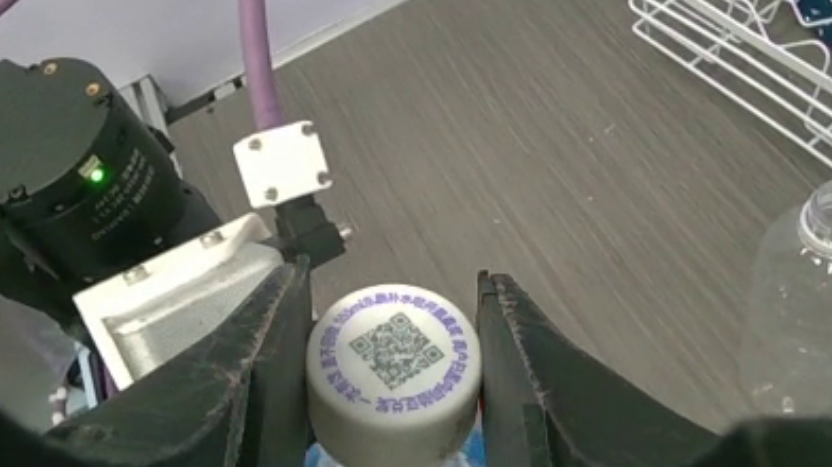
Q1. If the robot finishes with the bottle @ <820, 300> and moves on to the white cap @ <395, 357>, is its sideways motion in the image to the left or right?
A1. left

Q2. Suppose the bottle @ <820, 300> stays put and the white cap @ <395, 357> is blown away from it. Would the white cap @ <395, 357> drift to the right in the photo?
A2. no

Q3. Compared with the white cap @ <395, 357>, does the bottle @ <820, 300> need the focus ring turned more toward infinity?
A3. yes

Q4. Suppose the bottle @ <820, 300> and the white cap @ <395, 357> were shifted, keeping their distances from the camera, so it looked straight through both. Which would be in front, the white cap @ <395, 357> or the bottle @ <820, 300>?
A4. the white cap

